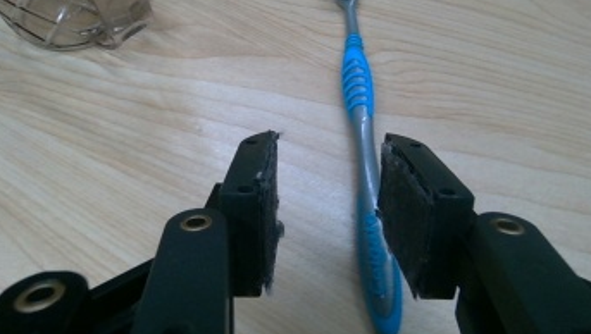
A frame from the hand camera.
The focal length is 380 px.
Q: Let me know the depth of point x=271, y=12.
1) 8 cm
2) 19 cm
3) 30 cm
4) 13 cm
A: 2
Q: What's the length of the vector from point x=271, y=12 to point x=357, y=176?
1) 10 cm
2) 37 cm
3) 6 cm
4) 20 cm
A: 1
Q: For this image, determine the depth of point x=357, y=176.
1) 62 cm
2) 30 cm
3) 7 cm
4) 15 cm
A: 4
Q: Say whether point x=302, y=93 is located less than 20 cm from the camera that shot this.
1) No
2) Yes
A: 2
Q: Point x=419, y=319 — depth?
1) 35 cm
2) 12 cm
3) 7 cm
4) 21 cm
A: 2
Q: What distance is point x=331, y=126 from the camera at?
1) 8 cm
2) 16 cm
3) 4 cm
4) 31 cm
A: 2
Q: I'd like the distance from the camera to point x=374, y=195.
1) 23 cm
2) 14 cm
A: 2
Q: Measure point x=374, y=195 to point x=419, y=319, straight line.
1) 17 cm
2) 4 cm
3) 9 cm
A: 2
